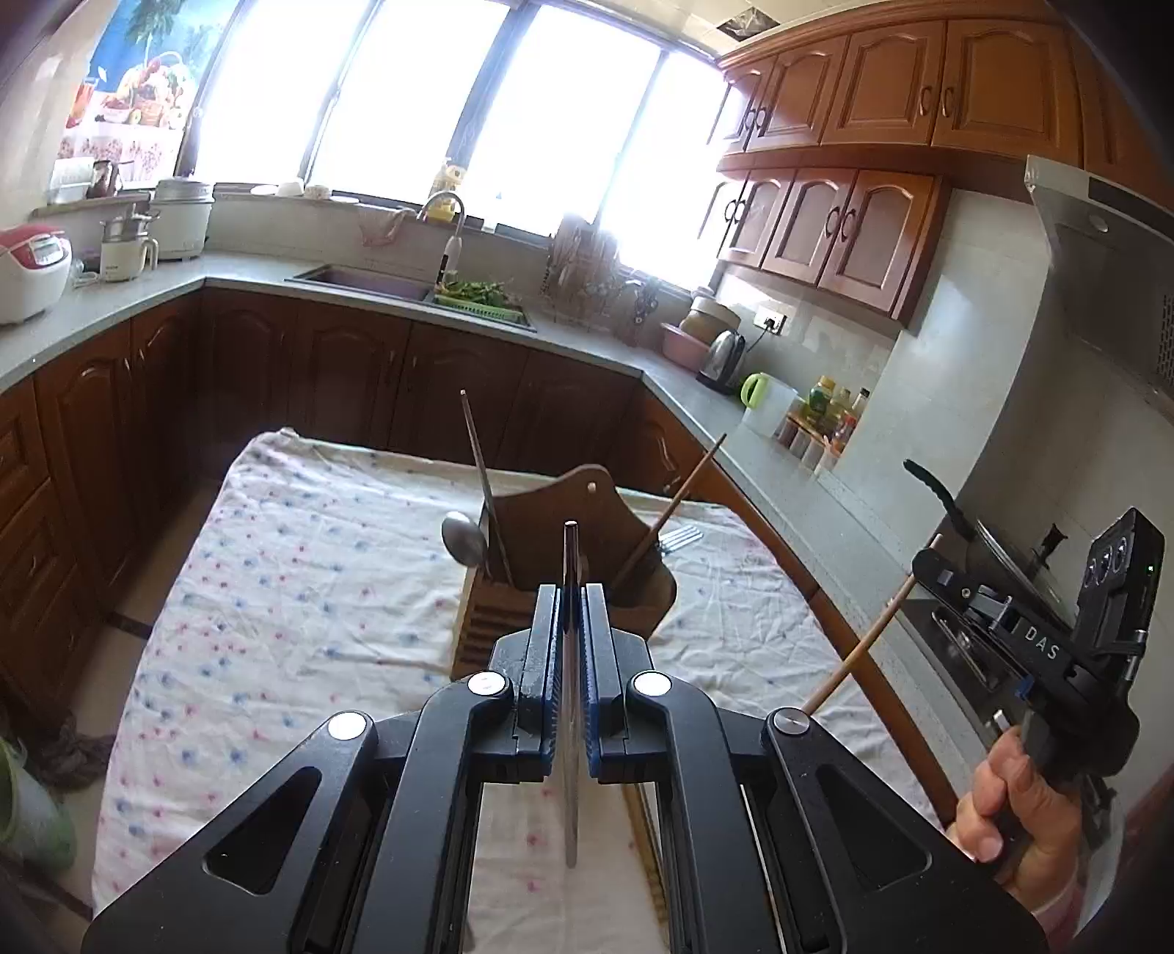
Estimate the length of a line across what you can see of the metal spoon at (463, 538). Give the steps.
Real size ≈ 3.5 cm
Opposite edges: (450, 511), (477, 566)
Size in the image = √((477 - 450)² + (566 - 511)²) = 61 px
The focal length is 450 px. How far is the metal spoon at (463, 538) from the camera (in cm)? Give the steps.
Depth = focal length × real size / size in the image = 450 × 3.5 / 61 = 25.8 cm
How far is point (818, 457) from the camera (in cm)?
106.6
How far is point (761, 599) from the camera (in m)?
0.583
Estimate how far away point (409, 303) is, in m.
1.162
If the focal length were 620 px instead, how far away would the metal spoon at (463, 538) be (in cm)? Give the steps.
Depth = focal length × real size / size in the image = 620 × 3.5 / 61 = 35.6 cm
